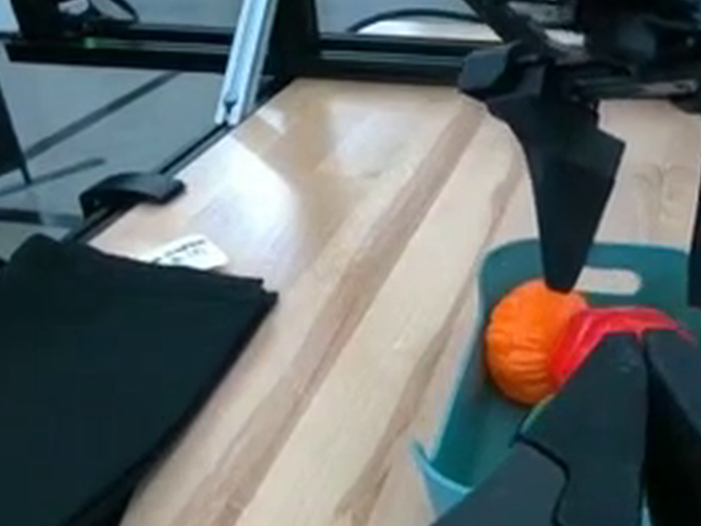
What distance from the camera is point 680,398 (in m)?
0.079

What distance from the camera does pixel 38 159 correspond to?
9.280 ft

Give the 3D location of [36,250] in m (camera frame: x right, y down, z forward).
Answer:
(-0.155, -0.007, 0.490)

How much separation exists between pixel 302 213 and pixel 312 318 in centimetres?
12.1

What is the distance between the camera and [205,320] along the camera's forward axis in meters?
0.457

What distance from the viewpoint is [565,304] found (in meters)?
0.374

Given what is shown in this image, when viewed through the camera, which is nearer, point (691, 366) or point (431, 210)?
point (691, 366)

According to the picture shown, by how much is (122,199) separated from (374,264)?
195 millimetres

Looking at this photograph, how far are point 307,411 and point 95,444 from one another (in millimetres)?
85

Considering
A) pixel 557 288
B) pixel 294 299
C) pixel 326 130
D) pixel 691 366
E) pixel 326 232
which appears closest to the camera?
pixel 691 366

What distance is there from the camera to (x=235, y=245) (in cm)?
54.4

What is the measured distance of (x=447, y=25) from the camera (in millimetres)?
876

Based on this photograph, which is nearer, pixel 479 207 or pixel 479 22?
pixel 479 207

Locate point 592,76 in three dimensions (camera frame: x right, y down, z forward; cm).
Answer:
(9.2, -7.2, 32.1)

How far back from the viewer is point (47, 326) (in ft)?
1.496

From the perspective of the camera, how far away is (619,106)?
69.8 cm

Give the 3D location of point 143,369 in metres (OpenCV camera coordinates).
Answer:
(-0.090, 0.047, 0.428)

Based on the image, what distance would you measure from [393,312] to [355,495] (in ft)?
0.416

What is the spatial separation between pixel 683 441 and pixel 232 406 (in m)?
0.355

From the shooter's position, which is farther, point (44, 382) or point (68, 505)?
point (44, 382)

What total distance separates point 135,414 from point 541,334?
174 mm

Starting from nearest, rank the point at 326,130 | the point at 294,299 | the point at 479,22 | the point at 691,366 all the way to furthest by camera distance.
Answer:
the point at 691,366 < the point at 294,299 < the point at 326,130 < the point at 479,22

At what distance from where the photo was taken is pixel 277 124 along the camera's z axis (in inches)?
27.97
